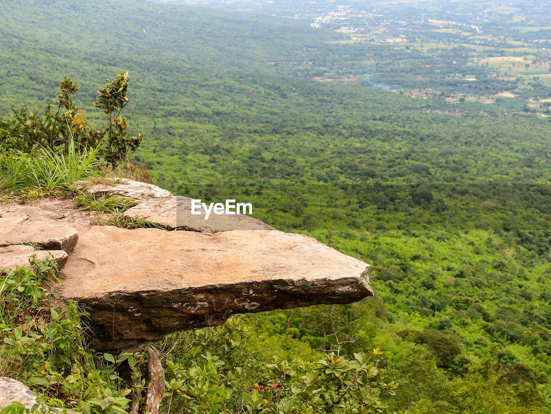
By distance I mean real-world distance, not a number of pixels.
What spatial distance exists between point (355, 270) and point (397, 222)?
41.4 metres

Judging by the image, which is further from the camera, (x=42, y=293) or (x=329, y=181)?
(x=329, y=181)

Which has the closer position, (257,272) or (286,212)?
(257,272)

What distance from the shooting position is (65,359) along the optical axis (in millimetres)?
2312

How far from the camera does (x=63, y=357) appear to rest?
2.33 meters

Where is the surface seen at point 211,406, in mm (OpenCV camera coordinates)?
(-394, 1216, 2602)

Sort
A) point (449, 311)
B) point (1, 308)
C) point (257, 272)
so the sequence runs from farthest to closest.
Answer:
point (449, 311) → point (257, 272) → point (1, 308)

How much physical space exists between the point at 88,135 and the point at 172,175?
4154 centimetres

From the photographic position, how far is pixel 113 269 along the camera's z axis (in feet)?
9.41

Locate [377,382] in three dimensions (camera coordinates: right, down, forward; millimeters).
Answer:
(654, 1122, 2742)

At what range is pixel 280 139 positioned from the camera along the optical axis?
6871 cm

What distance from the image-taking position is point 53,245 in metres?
2.87

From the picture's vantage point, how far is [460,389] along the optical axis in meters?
15.3

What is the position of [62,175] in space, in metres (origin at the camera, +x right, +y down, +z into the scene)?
(-2.10, -0.31, 4.19)

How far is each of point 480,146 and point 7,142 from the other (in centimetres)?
7725

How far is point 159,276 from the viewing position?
2.79 metres

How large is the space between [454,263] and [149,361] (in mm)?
38081

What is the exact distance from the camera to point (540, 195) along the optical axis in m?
49.6

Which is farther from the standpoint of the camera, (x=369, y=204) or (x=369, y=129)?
(x=369, y=129)

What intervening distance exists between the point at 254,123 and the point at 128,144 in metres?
72.8

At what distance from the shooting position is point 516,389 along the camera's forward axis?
1734cm

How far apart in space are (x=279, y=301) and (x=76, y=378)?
1.31m

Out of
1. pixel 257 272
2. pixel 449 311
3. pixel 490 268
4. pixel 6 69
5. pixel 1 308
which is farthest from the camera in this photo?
pixel 6 69
